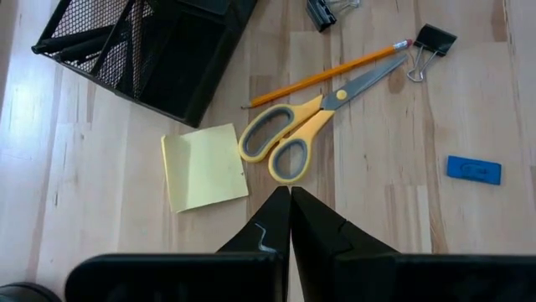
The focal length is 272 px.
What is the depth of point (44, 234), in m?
0.287
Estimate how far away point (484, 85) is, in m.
0.265
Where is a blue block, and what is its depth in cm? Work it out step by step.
Location: (474, 169)
Edge pixels: (447, 165), (501, 175)
Size in the image = √((501 − 447)² + (175 − 165)²) = 55 px
Real size ≈ 4.9 cm
Distance = focal length × real size / size in the image = 272 × 4.9 / 55 = 24.2 cm
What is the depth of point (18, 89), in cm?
31.5
